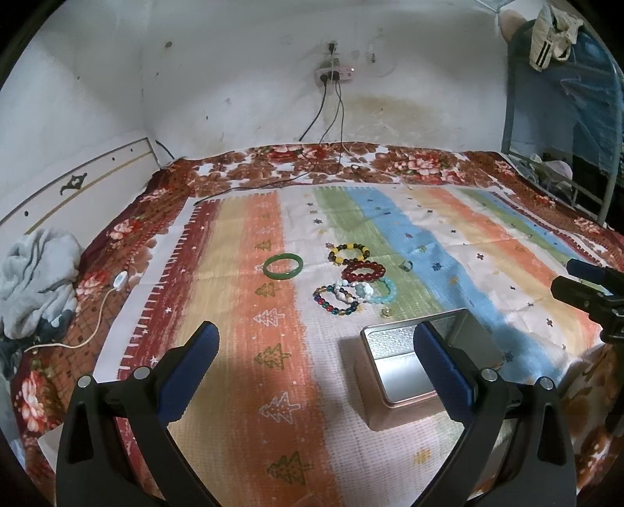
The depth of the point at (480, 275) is 40.4 centimeters.
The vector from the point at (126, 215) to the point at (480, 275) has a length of 102.0 centimeters.
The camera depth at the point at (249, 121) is 100.2 centimeters.
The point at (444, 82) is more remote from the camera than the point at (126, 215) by 29.9 centimeters.
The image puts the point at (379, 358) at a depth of 26.8 centimeters.
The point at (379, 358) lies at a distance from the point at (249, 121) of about 115.2 centimeters.
